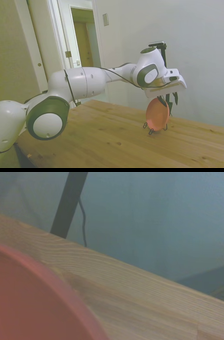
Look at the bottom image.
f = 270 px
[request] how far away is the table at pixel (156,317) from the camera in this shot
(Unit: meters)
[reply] 0.340 meters or so.
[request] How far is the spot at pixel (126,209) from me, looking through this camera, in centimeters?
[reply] Its depth is about 70.2 centimeters.
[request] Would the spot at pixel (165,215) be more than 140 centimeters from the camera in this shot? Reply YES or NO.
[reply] NO
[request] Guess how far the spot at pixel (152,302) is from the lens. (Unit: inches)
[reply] It's roughly 13.7 inches from the lens.
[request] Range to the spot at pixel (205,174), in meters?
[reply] About 0.571 meters.
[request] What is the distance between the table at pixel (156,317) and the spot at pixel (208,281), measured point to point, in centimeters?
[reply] I get 56.7 centimeters.
